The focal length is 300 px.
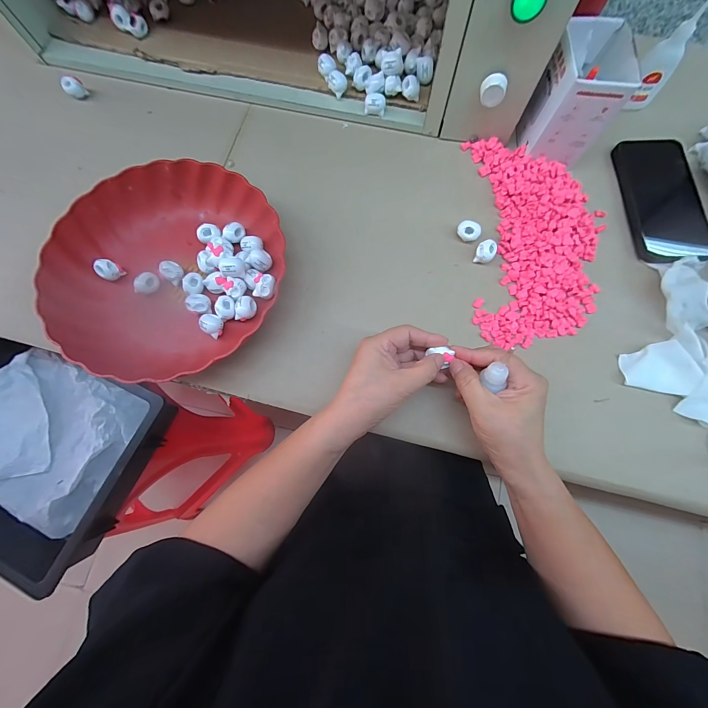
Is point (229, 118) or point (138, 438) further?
point (138, 438)

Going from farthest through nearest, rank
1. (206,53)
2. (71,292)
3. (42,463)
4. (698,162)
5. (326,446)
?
1. (42,463)
2. (206,53)
3. (698,162)
4. (71,292)
5. (326,446)

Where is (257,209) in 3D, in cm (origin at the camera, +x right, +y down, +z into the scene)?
(-10.7, -16.1, 33.8)

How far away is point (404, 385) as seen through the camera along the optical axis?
25.8 cm

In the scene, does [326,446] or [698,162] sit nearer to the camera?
[326,446]

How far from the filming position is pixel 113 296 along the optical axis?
34.5cm

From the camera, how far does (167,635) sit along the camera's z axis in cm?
18.3

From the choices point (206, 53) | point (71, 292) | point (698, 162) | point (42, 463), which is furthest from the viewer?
point (42, 463)

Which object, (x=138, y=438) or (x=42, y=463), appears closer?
(x=138, y=438)

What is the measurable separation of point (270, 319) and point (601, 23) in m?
0.454

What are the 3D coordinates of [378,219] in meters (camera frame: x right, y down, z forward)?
(0.031, -0.165, 0.372)

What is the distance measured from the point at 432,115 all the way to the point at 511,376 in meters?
0.338

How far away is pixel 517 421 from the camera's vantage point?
0.792 ft

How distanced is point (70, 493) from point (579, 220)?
2.796 ft

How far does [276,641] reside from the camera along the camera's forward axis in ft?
0.614

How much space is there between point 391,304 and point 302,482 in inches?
8.17

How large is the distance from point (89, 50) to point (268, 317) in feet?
1.597

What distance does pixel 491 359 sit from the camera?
25.9 centimetres

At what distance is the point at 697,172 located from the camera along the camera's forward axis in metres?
0.378

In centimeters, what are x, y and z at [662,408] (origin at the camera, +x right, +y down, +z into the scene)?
(31.8, 5.7, 31.2)

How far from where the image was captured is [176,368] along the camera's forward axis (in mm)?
310

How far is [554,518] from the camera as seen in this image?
253 millimetres

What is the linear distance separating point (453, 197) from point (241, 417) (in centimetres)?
76.5
